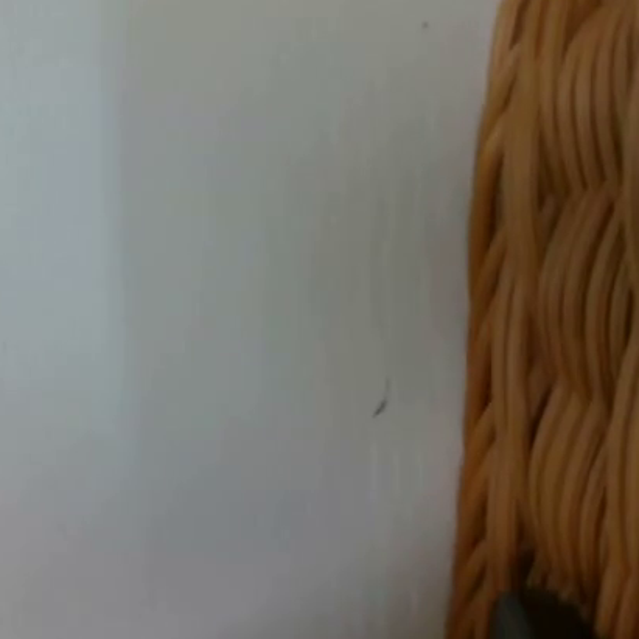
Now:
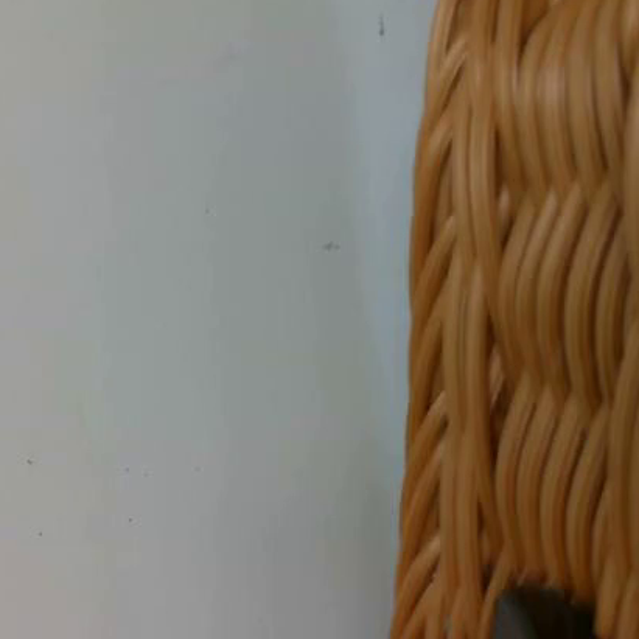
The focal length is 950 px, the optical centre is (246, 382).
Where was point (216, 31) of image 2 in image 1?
out of view
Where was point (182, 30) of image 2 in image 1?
out of view
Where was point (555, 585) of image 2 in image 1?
on the gripper
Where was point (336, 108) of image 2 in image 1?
out of view
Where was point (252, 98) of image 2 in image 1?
out of view
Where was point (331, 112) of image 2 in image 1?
out of view
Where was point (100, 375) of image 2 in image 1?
out of view
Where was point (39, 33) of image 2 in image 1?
out of view
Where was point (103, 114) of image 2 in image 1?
out of view
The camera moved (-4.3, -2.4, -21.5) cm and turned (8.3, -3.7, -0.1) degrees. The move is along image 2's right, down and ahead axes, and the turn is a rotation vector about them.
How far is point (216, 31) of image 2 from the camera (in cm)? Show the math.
Match in image 1: out of view, so can't triangulate
Depth ≈ 29.2 cm
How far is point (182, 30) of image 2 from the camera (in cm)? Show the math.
Match in image 1: out of view, so can't triangulate
Depth ≈ 28.6 cm
